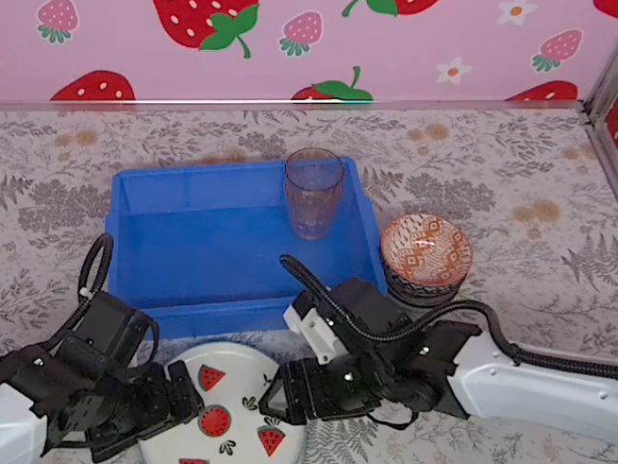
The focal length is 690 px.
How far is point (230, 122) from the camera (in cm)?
121.8
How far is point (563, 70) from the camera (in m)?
1.22
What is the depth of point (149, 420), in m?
0.73
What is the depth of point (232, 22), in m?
1.14
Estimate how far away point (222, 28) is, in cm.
115.7
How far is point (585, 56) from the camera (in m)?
1.20
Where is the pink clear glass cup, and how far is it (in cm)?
(313, 174), 102.6 cm
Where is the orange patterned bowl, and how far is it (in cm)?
(425, 249), 95.4 cm
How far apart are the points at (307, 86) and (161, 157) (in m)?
0.30
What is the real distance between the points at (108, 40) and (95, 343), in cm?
66.2
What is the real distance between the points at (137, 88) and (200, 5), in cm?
21.7
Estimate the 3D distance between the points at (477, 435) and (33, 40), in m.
0.90
